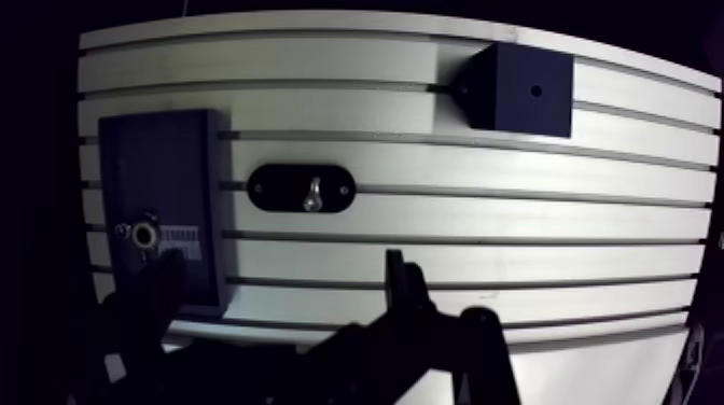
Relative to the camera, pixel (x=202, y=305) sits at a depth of sixteen inches.
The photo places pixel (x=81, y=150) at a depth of fifteen inches.
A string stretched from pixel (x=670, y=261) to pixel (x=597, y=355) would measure six inches.
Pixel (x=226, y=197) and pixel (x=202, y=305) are five inches apart.
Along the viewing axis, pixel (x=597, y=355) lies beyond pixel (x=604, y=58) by three inches.
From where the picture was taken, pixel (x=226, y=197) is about sixteen inches away.
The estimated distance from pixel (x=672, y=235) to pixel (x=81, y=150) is twenty-eight inches.
